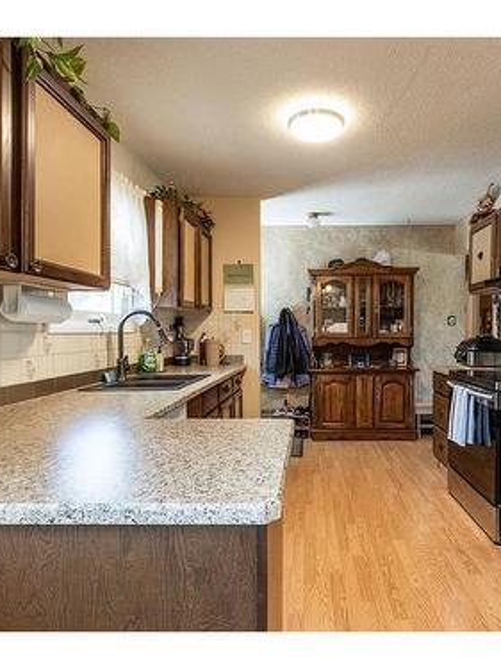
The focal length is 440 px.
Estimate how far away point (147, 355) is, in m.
2.854
